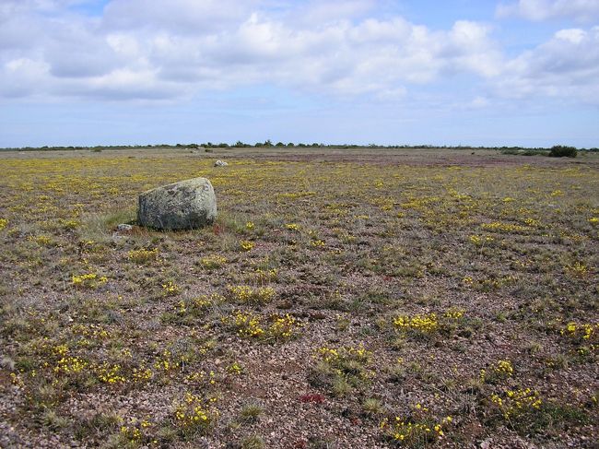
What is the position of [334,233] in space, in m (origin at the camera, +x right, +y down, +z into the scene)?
(1.31, 0.34, 16.41)

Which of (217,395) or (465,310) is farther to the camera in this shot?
(465,310)

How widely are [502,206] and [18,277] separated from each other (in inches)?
803

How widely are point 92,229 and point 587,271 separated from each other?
52.2 feet

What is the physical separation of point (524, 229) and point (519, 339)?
9.97 meters

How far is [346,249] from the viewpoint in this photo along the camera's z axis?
14.3m

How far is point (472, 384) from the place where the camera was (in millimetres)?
6883

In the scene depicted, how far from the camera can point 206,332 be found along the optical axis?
28.1ft

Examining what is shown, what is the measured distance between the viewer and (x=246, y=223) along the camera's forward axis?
17406 mm

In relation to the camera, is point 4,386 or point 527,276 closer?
point 4,386

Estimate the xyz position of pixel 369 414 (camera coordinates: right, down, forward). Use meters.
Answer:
(0.99, 2.66, 6.24)

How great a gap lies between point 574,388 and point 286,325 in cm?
495

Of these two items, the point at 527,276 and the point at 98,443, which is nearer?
the point at 98,443

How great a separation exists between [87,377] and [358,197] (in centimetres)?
1999

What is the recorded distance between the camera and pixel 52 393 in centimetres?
639

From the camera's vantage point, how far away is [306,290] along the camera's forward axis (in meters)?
10.7

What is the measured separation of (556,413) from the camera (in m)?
6.20

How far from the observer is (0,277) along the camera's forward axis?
11.2 metres

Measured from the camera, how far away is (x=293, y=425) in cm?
605

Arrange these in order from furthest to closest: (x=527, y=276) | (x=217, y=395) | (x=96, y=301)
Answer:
(x=527, y=276), (x=96, y=301), (x=217, y=395)

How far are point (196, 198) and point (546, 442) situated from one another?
12.8m

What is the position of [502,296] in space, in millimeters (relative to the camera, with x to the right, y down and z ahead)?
(4812, 1702, 10539)

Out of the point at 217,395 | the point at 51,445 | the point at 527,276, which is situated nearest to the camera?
the point at 51,445
